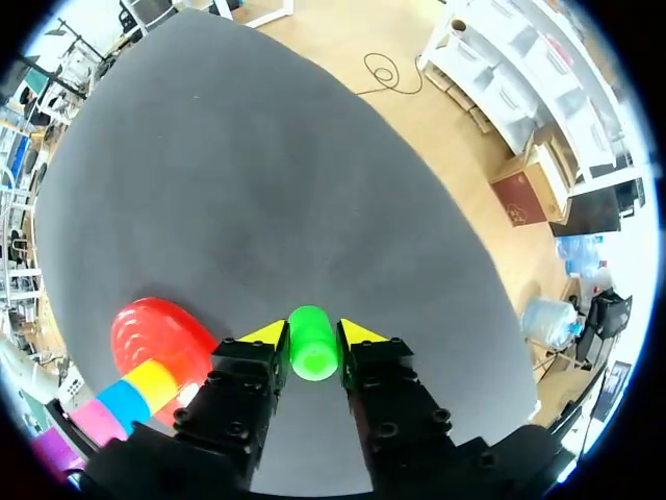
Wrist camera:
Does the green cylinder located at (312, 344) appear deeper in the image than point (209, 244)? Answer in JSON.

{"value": false}

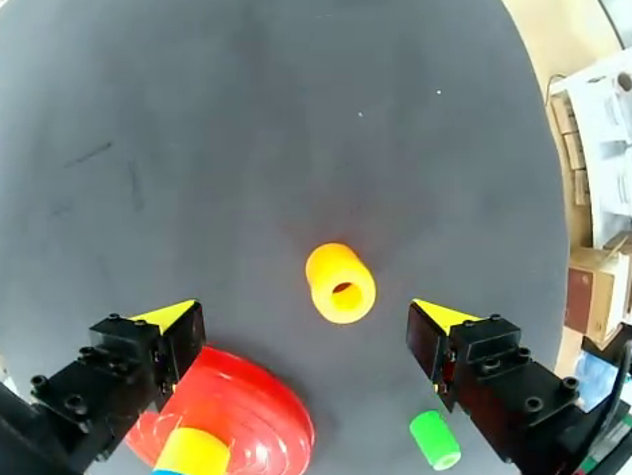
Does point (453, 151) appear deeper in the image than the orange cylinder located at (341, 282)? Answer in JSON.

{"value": true}

